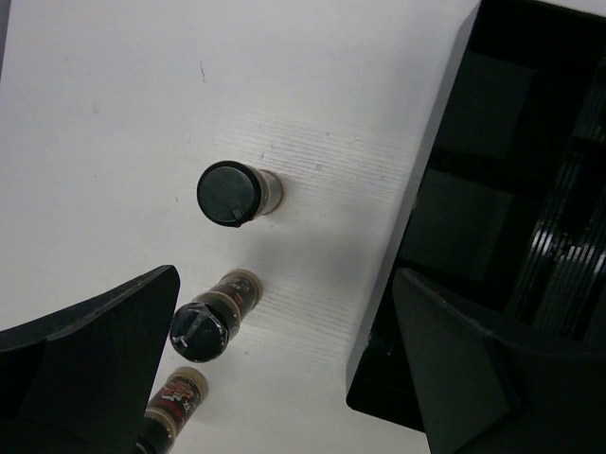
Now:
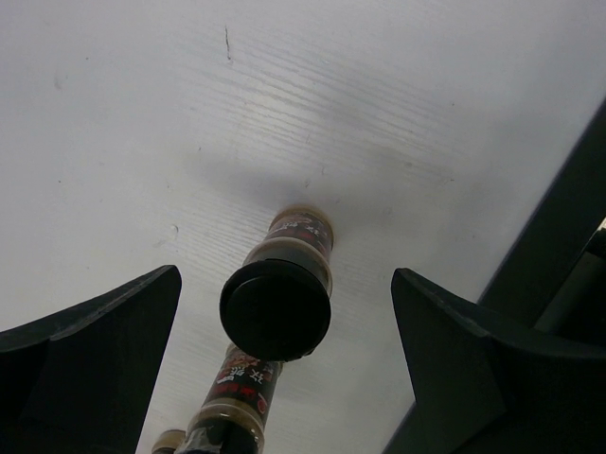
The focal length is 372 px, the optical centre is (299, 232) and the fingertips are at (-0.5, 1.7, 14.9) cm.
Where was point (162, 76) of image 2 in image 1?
[161, 97]
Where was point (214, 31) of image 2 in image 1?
[194, 65]
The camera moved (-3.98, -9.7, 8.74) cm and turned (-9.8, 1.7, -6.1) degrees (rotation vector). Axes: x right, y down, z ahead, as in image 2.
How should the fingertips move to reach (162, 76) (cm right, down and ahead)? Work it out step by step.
Match in image 1: (161, 97)
Lens distortion: small
Without the rotation = (161, 97) rotated by (9.8, -1.7, 6.1) degrees = (156, 1)
Disparity in y = 1 - 76 = -75 px
Pixels from centre = 1 - 232 = -231 px
Depth = (focal length × move down - pixels from centre × move ahead) / disparity = (372 × (-9.7) - (-231) × 8.74) / (-75) = (-3608.4 - (-2018.94)) / (-75) = -1589.46 / (-75) = 21.2 cm
Right of the camera ≈ -7.9 cm
Down from the camera ≈ -9.1 cm
Offset = (right, down, depth) - fingertips = (-7.9, -9.1, 21.2) - (-0.5, 1.7, 14.9) = (-7.4, -10.8, 6.3) cm
Between the fingers? no
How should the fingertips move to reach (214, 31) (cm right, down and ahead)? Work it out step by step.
Match in image 1: (194, 65)
Lens distortion: small
Without the rotation = (194, 65) rotated by (9.8, -1.7, 6.1) degrees = (195, -33)
Disparity in y = -33 - 31 = -64 px
Pixels from centre = -33 - 232 = -265 px
Depth = (focal length × move down - pixels from centre × move ahead) / disparity = (372 × (-9.7) - (-265) × 8.74) / (-64) = (-3608.4 - (-2316.1)) / (-64) = -1292.3 / (-64) = 20.2 cm
Right of the camera ≈ -4.7 cm
Down from the camera ≈ -11.1 cm
Offset = (right, down, depth) - fingertips = (-4.7, -11.1, 20.2) - (-0.5, 1.7, 14.9) = (-4.2, -12.8, 5.3) cm
Between the fingers? no
